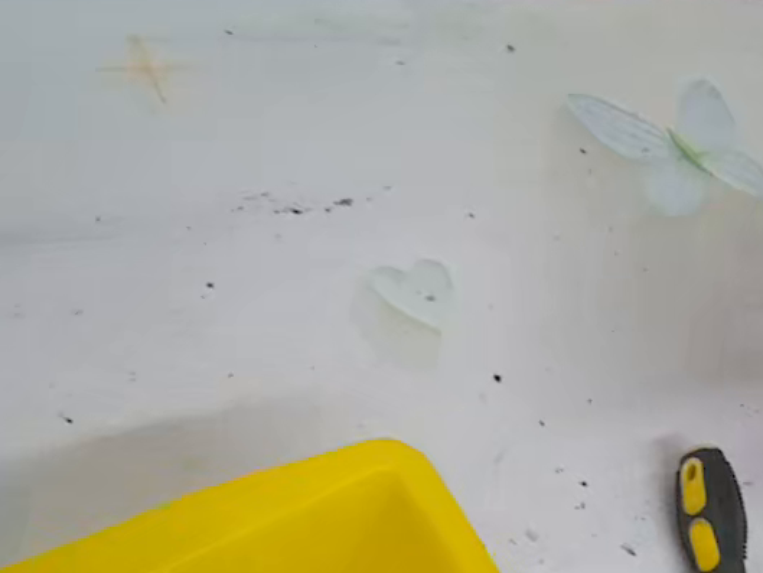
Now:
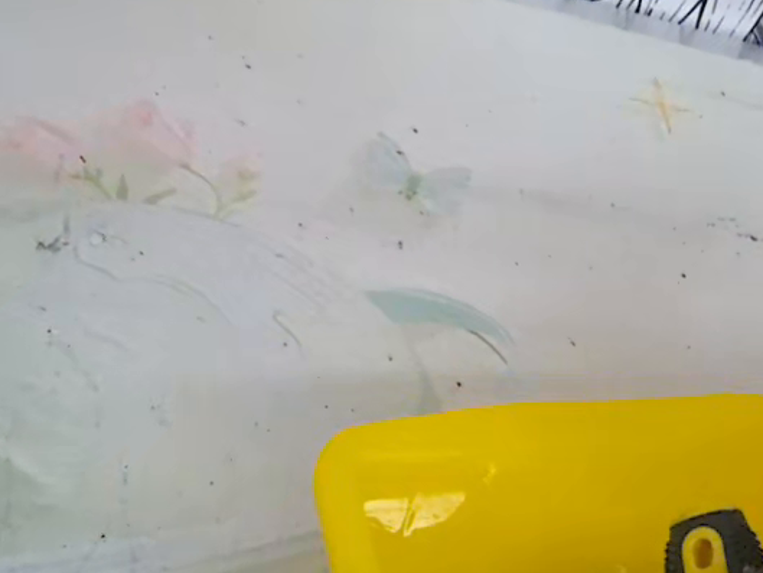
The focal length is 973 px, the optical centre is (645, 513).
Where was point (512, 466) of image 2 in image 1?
out of view
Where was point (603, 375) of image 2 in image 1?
[118, 448]
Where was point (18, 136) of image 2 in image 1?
out of view
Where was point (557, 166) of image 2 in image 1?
[8, 188]
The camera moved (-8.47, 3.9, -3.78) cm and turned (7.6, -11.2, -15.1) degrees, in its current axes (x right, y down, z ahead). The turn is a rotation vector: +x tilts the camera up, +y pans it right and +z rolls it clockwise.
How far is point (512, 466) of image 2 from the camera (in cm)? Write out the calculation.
Same point in image 1: out of view, so can't triangulate
Depth by eye ~ 26.1 cm
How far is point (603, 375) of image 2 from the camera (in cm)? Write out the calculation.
Same point in image 1: (118, 448)
Lens distortion: small, but non-square pixels can throw off triangulation
Depth by eye ~ 38.2 cm
